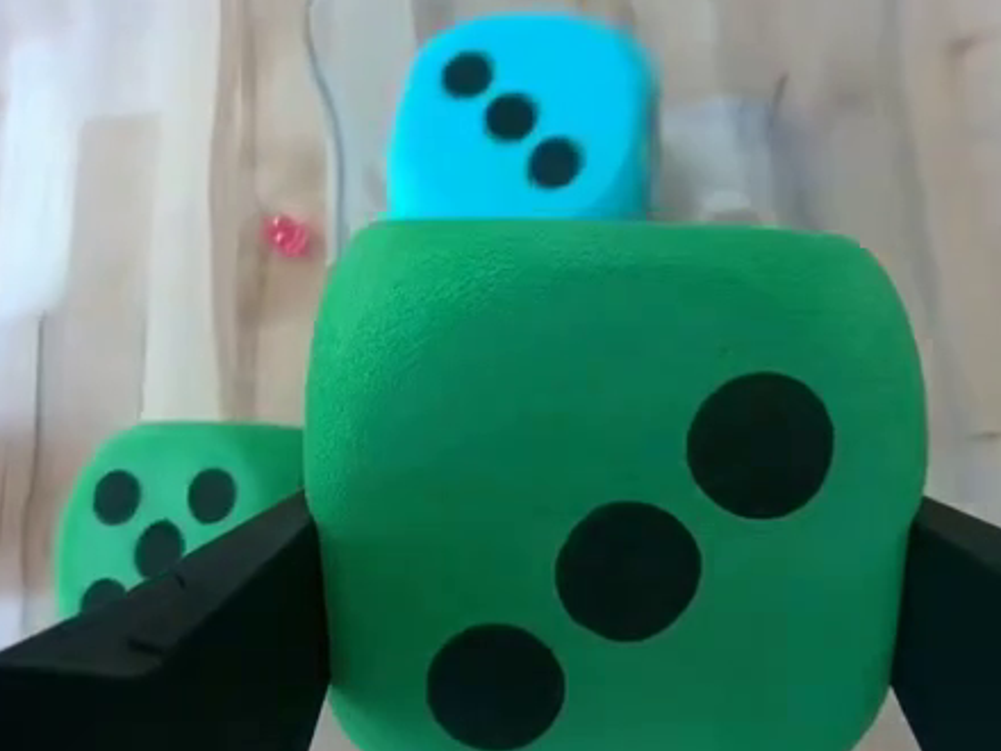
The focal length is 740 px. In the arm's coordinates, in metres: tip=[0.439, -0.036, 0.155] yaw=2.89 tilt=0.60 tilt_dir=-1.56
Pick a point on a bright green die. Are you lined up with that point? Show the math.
Bright green die: pixel (180, 479)
Where the gripper would land if it went straight down: (607, 501)
Offset right in the image ≈ -0.138 m
Offset up in the image ≈ 0.013 m
Image right, in the arm's axes = (cos(yaw), sin(yaw)) = (cos(2.89), sin(2.89)) = (-0.969, 0.249)
Image up, in the arm's axes = (-sin(yaw), cos(yaw)) = (-0.249, -0.969)
Move = offset right * image right + offset up * image up = -0.138 * (-0.969, 0.249) + 0.013 * (-0.249, -0.969) = (0.130, -0.047) m
Target = tip + move = (0.439, -0.036) + (0.130, -0.047) = (0.569, -0.083) m
Length of the move = sqrt(0.130^2 + (-0.047)^2) = 0.138 m
Lined up (within 0.02 m)? 0.138 >= 0.02, so no
